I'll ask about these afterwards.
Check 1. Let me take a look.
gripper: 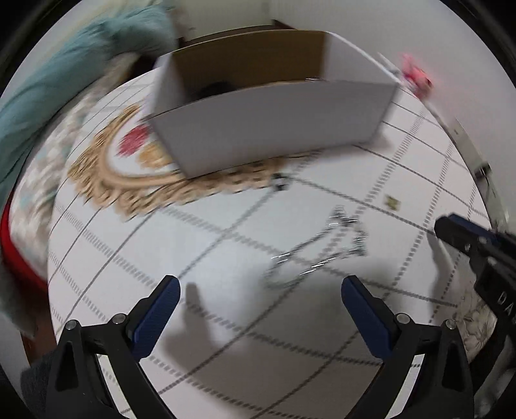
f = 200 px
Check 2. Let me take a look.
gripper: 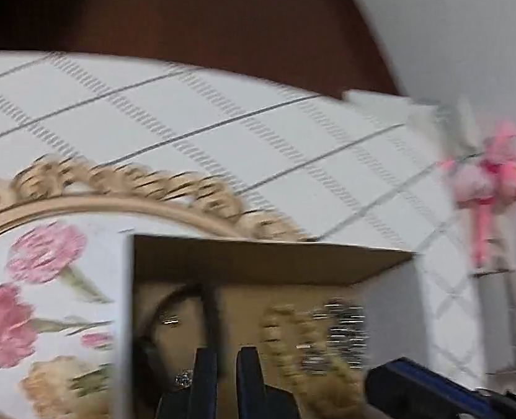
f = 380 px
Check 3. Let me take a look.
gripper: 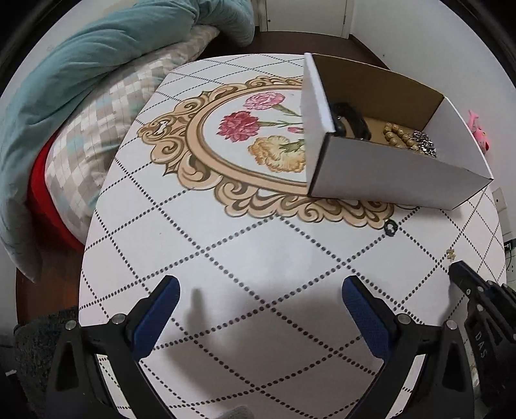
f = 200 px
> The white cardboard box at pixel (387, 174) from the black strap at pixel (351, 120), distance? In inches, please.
about 3.8 inches
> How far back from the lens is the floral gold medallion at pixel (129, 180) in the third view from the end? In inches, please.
about 6.3 inches
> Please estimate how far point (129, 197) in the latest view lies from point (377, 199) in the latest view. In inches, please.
about 9.1 inches
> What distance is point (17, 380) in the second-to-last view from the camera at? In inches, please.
about 6.4 inches
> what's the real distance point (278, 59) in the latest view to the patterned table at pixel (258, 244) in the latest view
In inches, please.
about 11.9 inches
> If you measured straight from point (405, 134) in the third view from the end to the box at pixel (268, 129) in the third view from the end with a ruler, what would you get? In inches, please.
about 6.5 inches
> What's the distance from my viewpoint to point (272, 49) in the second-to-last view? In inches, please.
about 41.9 inches
